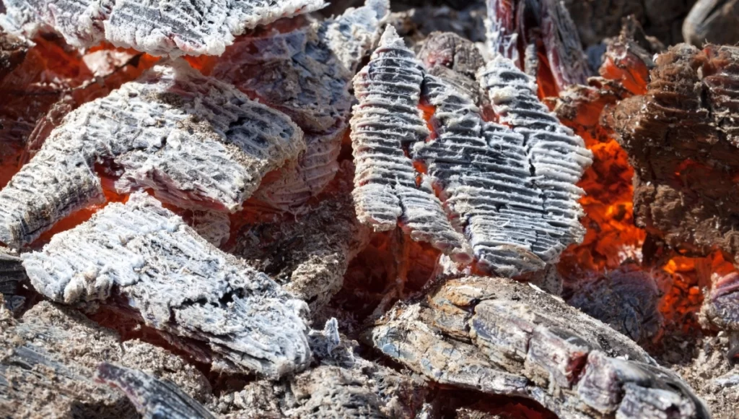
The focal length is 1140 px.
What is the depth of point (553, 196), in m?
0.395
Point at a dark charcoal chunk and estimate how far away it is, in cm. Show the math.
Position in the image: (175, 286)
Opposite edges: (53, 237), (308, 348)
Span in the image = √((308 − 53)² + (348 − 237)²) = 278 px
Actual span ≈ 8.5 cm
Distance from the camera = focal length × actual span ÷ span in the image = 1140 × 8.5 ÷ 278 = 34.9 cm
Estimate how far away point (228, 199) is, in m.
0.370
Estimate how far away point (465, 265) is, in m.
0.383
